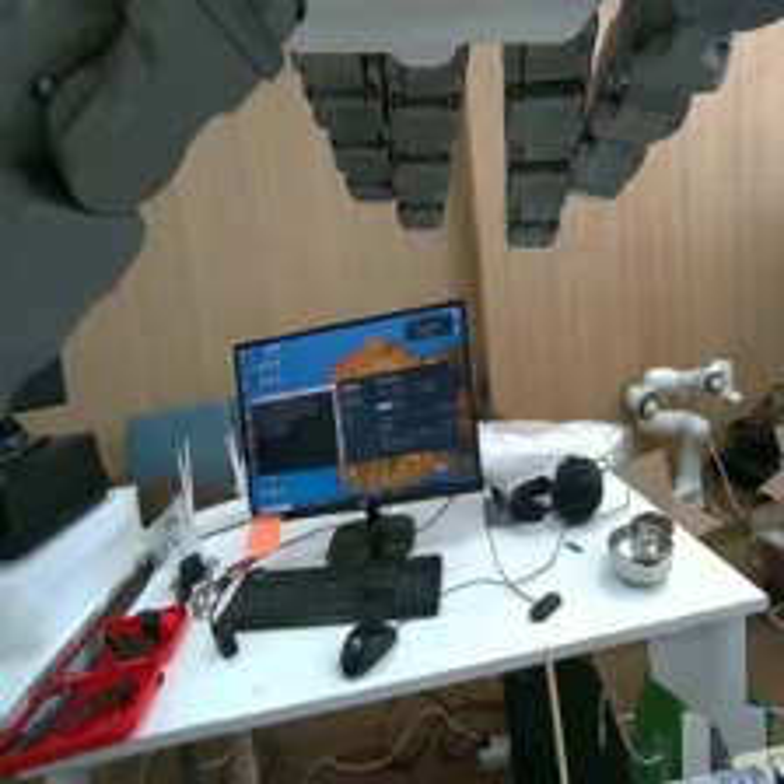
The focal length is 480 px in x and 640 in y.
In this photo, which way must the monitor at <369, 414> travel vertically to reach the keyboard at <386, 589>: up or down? Down
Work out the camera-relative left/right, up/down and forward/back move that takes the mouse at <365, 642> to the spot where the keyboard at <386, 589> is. 3 centimetres to the right; 2 centimetres up; 15 centimetres forward
